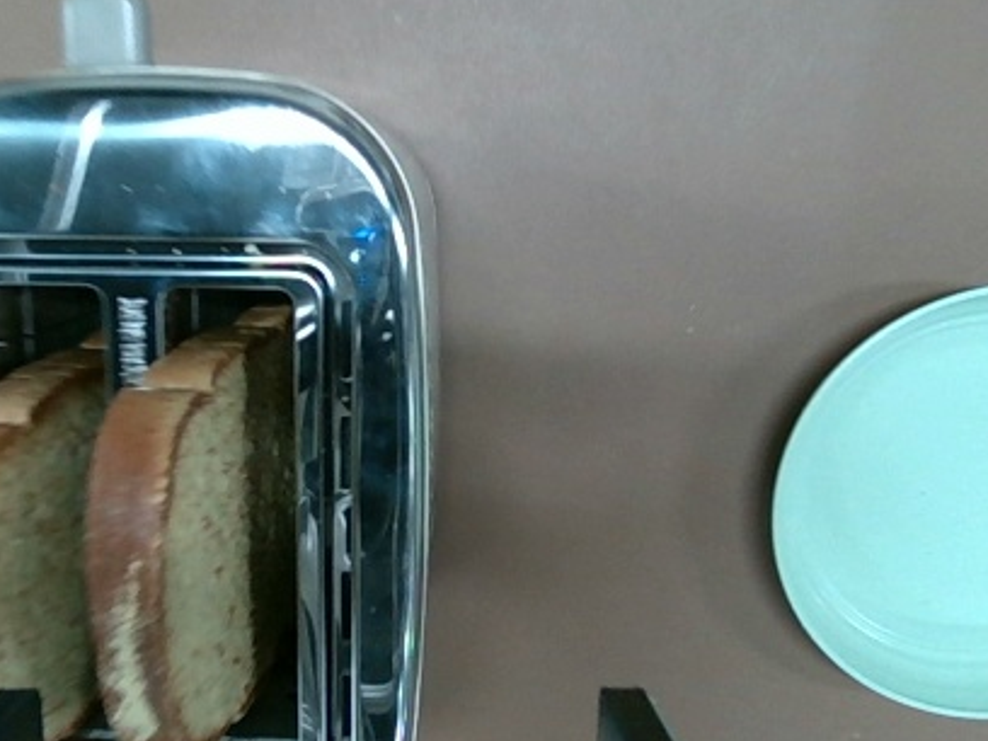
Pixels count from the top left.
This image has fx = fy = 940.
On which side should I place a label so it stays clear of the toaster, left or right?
Right.
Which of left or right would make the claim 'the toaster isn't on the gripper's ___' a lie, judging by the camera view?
Left.
